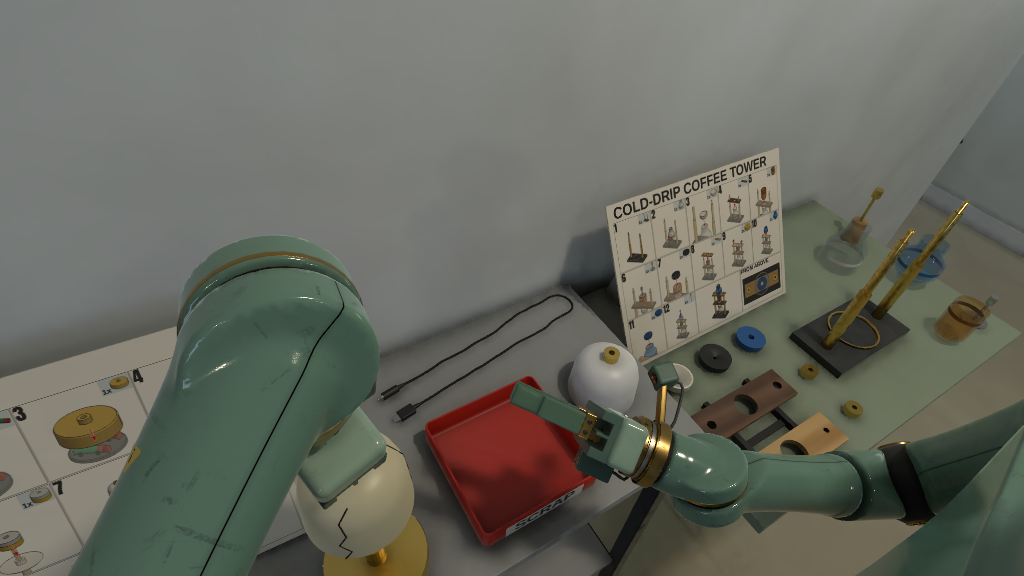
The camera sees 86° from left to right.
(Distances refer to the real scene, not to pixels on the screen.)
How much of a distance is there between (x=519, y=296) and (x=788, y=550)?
3.691ft

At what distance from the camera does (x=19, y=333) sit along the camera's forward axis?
0.565 meters

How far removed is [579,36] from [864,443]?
2.586 ft

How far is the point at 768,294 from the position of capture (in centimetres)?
111.7

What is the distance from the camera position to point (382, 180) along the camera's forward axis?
26.75 inches

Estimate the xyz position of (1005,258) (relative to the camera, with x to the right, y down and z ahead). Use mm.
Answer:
(2206, -132, 2455)

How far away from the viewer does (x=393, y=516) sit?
49.6 centimetres

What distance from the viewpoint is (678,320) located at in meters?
1.007

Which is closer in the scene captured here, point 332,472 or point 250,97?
point 332,472

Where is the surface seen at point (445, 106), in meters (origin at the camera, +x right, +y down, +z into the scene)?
(-0.080, -0.218, 0.659)

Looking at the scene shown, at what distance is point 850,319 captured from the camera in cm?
95.8

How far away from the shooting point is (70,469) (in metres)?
0.563

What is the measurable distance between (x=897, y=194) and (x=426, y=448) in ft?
5.623

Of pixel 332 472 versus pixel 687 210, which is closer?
pixel 332 472

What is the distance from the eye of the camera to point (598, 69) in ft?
2.456

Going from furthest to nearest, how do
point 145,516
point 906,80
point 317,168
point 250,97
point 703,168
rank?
point 906,80, point 703,168, point 317,168, point 250,97, point 145,516

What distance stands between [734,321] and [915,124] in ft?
2.871

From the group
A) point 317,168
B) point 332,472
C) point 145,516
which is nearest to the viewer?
point 145,516

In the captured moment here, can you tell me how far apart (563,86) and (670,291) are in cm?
42.8

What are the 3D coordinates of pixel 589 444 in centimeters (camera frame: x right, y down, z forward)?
(7.5, 15.1, 53.0)

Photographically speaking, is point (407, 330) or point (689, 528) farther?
point (689, 528)

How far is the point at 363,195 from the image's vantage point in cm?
67.9

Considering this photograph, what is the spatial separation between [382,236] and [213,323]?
54.7 cm
